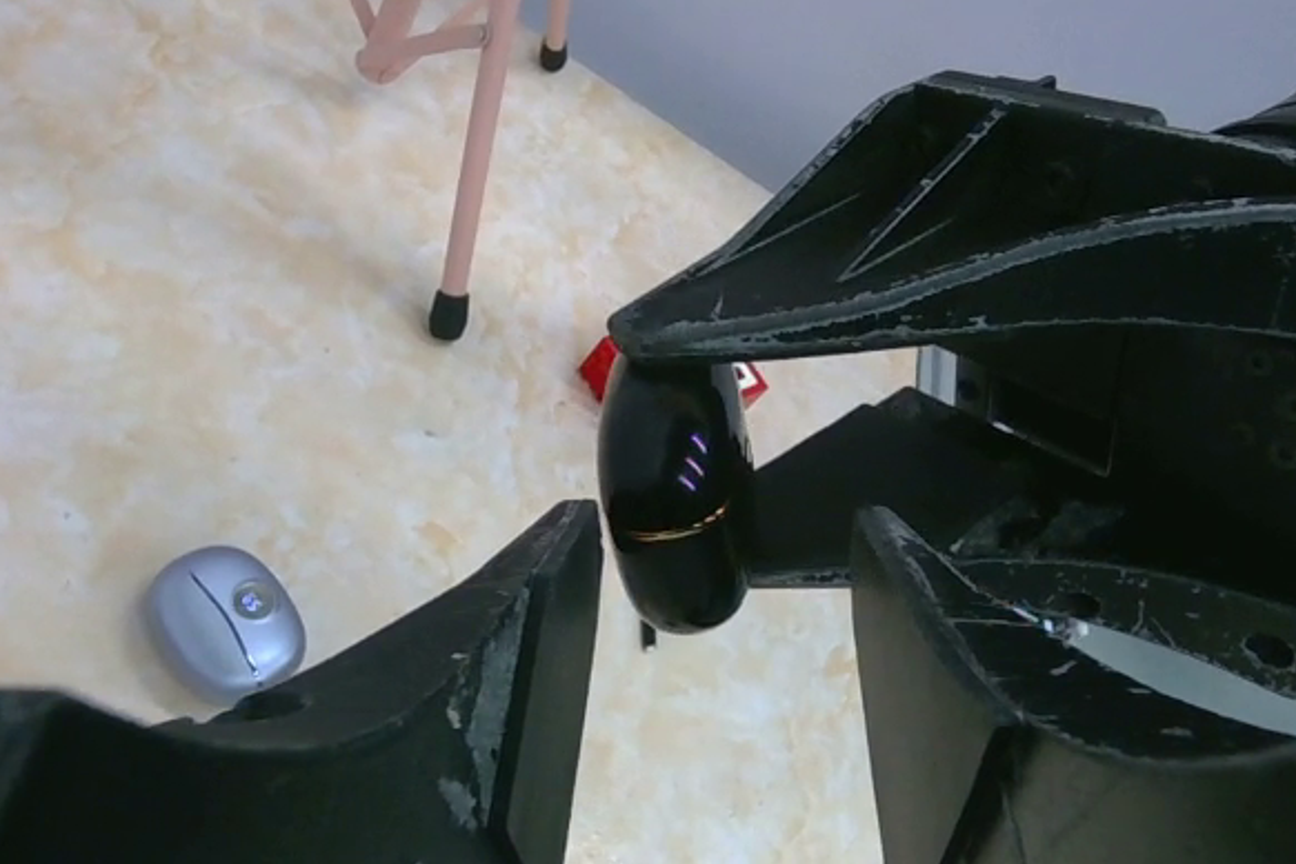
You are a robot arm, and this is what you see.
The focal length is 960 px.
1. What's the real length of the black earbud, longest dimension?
42 mm
